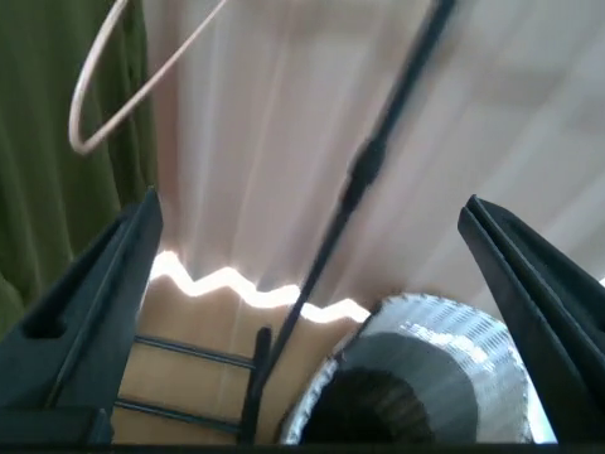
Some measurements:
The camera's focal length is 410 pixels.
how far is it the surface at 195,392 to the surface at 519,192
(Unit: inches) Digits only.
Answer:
34.4
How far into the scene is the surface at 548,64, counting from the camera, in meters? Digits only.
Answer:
0.651
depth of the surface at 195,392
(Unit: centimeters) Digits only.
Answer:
100.2
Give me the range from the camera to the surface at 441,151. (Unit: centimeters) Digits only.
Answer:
79.1
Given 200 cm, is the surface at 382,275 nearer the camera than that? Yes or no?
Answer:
Yes.
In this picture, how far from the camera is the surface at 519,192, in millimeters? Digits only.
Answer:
866
